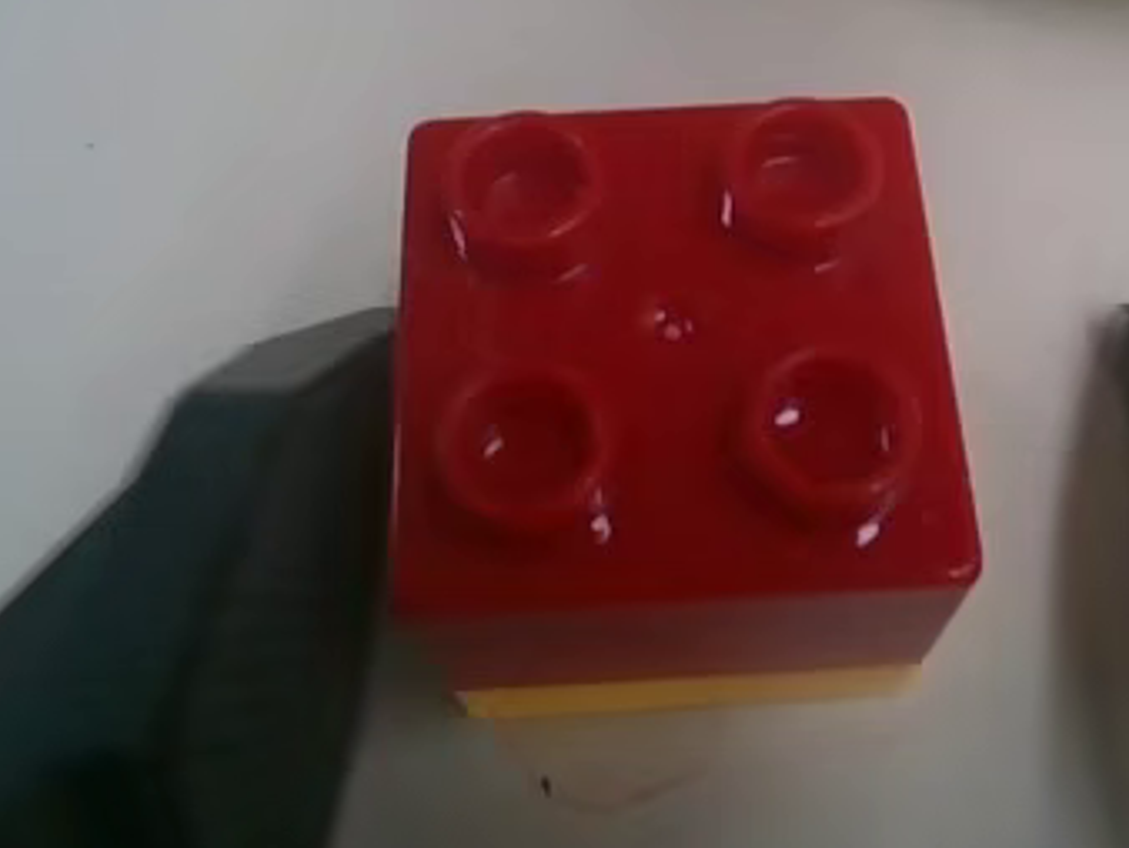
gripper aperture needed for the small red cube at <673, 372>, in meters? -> 0.033
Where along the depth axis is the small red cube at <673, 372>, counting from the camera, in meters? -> 0.078
